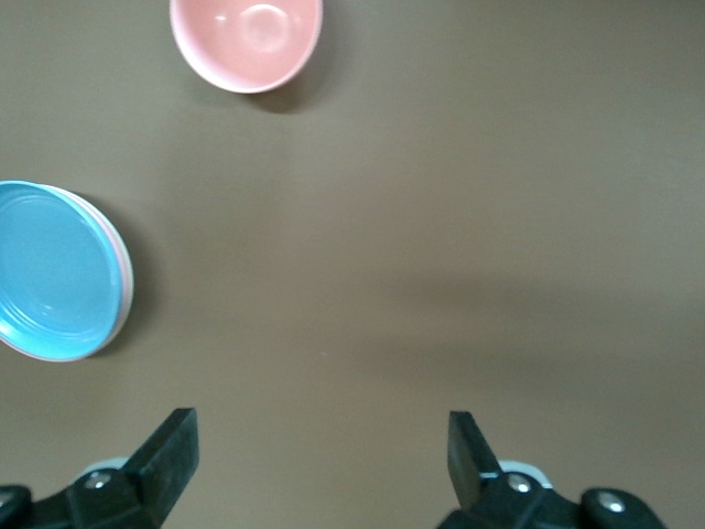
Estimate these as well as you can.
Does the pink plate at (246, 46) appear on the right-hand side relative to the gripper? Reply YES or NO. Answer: NO
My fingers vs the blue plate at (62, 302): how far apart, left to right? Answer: left 31.5 cm
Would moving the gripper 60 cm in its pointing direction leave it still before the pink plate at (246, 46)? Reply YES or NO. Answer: NO
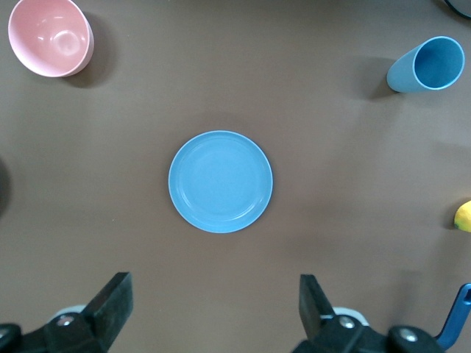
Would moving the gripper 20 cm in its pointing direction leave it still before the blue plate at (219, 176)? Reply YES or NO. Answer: YES
